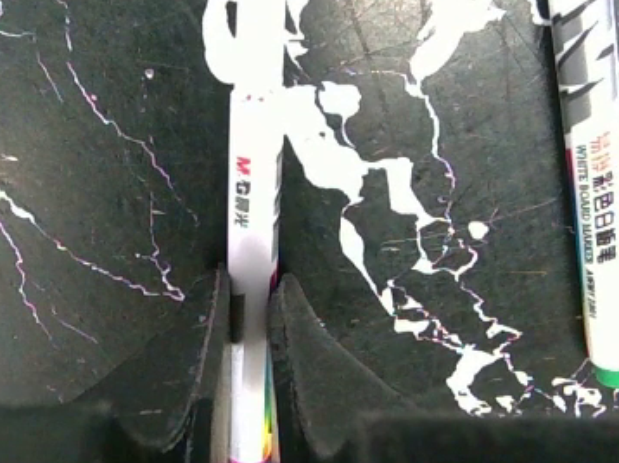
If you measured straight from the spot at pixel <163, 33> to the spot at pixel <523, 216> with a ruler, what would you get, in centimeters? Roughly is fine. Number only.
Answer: 8
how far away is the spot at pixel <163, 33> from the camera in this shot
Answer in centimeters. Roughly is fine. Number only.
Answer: 12
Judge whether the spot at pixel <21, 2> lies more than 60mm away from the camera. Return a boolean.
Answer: True
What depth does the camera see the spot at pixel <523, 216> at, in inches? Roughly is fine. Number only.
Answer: 6
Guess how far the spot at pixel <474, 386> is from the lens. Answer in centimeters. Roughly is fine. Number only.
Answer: 17
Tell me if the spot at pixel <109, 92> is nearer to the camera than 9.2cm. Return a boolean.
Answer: False
